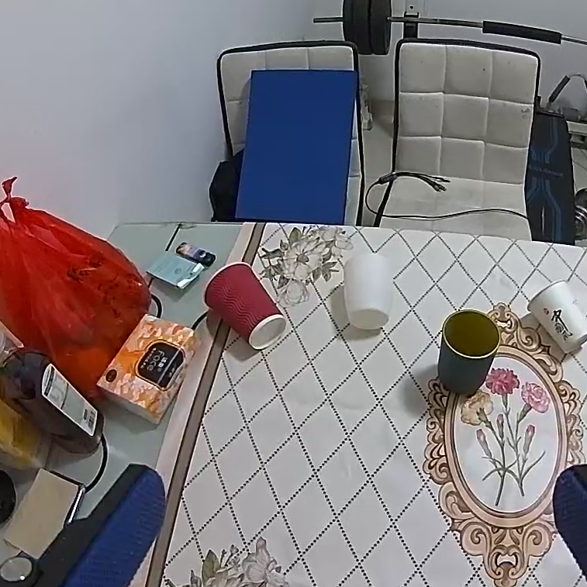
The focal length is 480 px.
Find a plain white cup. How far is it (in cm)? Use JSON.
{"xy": [368, 290], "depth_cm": 68.5}
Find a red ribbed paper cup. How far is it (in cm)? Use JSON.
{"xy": [244, 304], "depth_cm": 66.3}
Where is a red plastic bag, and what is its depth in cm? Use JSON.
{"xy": [58, 282], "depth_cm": 57.8}
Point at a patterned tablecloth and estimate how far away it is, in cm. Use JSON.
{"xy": [337, 499], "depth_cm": 56.4}
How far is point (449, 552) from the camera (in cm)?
51.4
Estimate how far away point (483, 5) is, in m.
1.82
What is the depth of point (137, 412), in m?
0.62
